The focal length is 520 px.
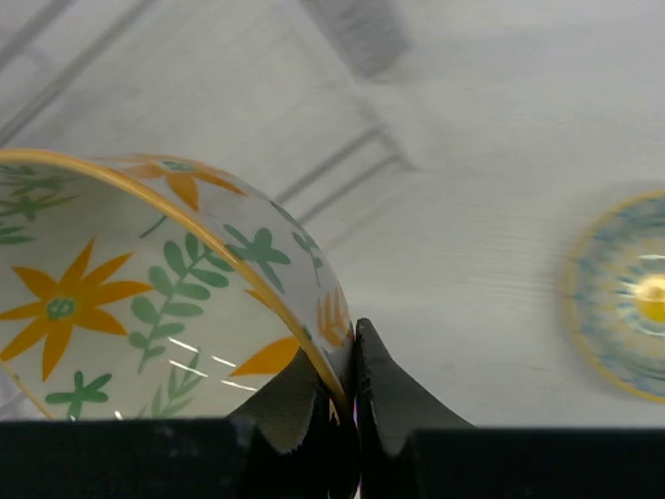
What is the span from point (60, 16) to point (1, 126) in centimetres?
13.3

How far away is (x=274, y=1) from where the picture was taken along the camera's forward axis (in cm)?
47.1

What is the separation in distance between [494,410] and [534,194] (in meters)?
0.157

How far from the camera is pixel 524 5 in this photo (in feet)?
1.291

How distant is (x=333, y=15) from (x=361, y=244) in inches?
6.59

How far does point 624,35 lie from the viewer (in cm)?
36.5

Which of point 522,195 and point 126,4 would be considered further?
point 126,4

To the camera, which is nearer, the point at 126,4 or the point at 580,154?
the point at 580,154

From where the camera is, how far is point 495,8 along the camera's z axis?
40.1 centimetres

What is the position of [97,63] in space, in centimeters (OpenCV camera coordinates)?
(-23.8, -18.9, 53.6)

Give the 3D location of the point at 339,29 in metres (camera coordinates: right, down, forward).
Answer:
(0.004, -0.146, 0.349)

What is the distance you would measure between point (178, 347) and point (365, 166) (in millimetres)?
279

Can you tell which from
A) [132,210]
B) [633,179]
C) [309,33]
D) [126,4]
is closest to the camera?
[132,210]

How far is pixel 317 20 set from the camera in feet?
1.085

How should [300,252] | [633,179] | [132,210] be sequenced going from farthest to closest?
1. [633,179]
2. [132,210]
3. [300,252]

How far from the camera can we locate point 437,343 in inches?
15.07

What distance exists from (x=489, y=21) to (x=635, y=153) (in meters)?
0.149

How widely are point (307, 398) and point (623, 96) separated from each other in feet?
1.208

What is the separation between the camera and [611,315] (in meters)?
0.326

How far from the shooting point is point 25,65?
1.833 feet

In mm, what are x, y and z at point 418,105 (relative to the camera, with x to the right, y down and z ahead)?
(68, -114, 412)

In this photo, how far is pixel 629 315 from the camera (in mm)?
324
